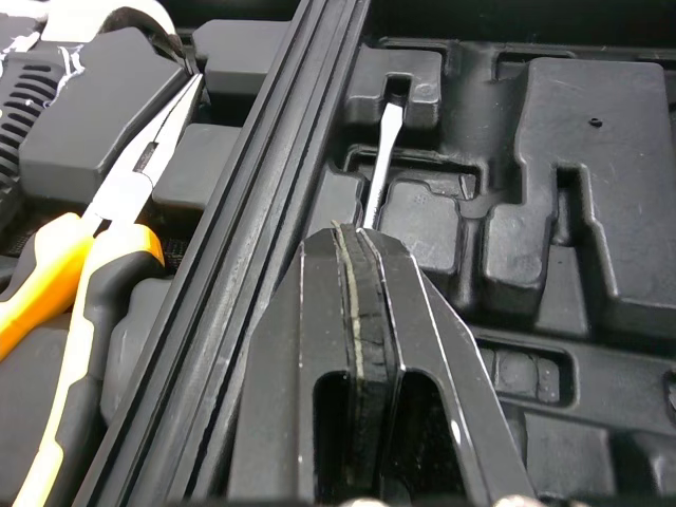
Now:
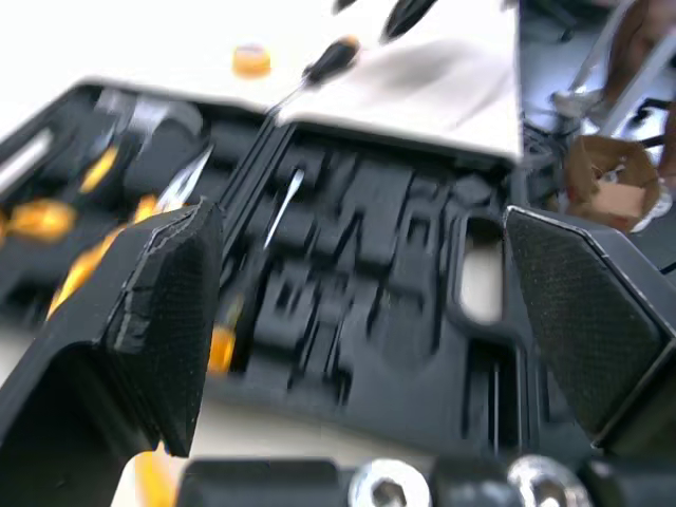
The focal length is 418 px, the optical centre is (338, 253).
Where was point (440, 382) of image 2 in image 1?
out of view
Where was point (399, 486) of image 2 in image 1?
moved
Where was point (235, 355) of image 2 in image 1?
out of view
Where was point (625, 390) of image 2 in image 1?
on the gripper
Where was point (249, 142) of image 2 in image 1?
[278, 41]
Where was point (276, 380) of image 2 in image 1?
out of view
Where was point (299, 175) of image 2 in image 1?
[399, 101]
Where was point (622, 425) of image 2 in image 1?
on the gripper
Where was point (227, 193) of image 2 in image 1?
[242, 171]
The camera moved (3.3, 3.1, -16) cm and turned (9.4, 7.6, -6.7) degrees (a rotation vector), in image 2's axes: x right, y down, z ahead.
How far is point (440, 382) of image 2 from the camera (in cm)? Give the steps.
Match in image 1: out of view, so can't triangulate
Depth by eye ≈ 21.2 cm
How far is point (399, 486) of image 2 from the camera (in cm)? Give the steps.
Match in image 1: it moved, so can't triangulate
Depth by eye ≈ 5.5 cm
